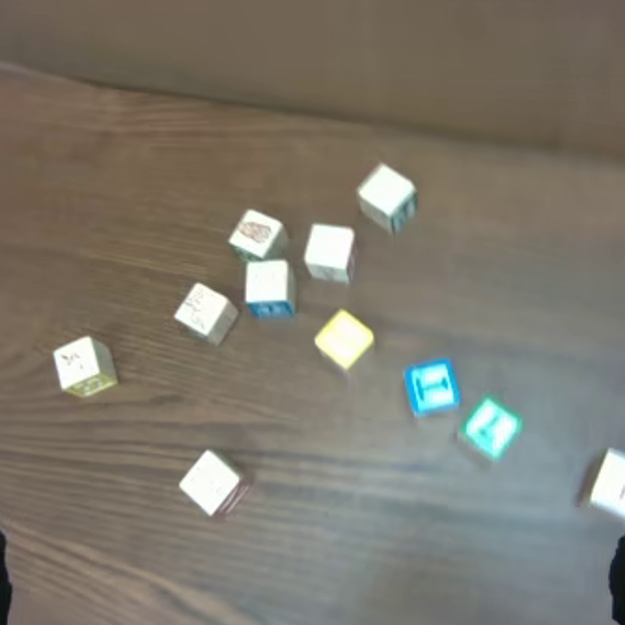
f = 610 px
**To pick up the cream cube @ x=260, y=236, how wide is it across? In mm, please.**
Around 36 mm.

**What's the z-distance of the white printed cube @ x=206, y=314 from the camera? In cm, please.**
Around 43.1 cm.

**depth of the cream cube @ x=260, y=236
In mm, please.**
Around 443 mm.

